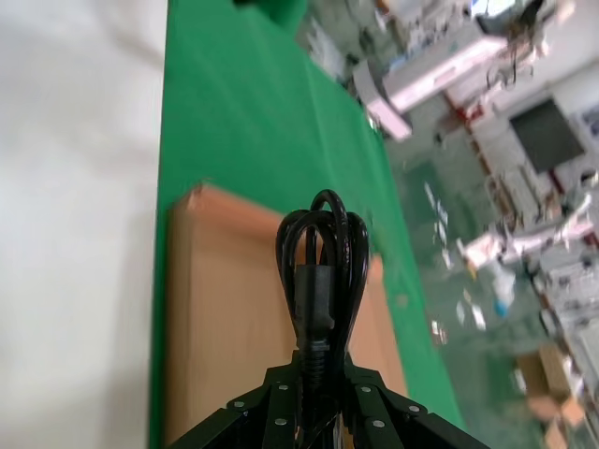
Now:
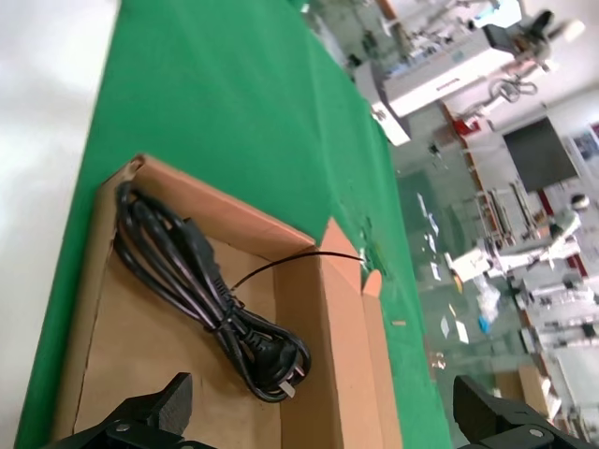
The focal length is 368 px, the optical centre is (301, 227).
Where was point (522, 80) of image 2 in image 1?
[519, 64]
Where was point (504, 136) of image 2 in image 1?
[510, 118]
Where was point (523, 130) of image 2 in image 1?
[529, 111]
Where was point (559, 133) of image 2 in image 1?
[565, 111]
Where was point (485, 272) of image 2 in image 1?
[499, 257]
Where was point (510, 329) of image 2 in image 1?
[529, 312]
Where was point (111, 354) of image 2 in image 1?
[191, 318]
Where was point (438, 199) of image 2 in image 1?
[447, 187]
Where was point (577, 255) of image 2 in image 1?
[593, 233]
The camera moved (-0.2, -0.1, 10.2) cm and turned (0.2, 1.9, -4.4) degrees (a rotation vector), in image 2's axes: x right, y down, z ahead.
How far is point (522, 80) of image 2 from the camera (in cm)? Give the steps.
Same point in image 1: (519, 64)
Lens distortion: small
With the camera's turn undone = (519, 64) rotated by (-0.2, -1.9, 4.4) degrees = (514, 85)
Parallax in x = 514 - 522 = -8 px, too small to triangulate
Depth by eye: about 292.6 cm
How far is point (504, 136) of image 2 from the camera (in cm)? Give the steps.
Same point in image 1: (510, 118)
Lens distortion: small
With the camera's turn undone = (510, 118) rotated by (-0.2, -1.9, 4.4) degrees = (501, 137)
Parallax in x = 501 - 504 = -3 px, too small to triangulate
Depth by eye: about 619.4 cm
